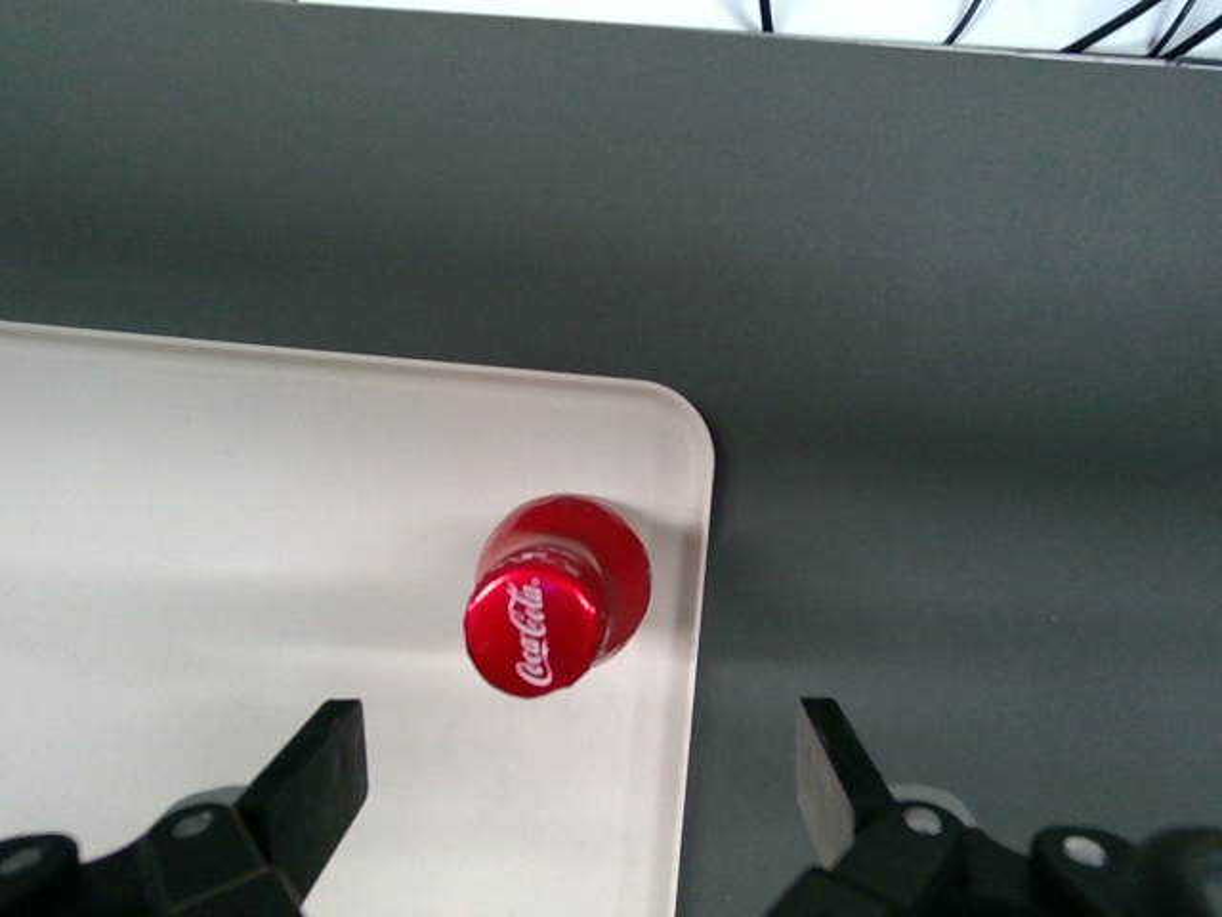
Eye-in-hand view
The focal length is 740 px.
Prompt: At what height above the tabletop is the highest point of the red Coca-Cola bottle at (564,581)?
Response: Approximately 18.2 centimetres

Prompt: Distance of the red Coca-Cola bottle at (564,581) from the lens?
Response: Approximately 14.4 centimetres

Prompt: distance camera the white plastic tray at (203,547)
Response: Approximately 32.0 centimetres

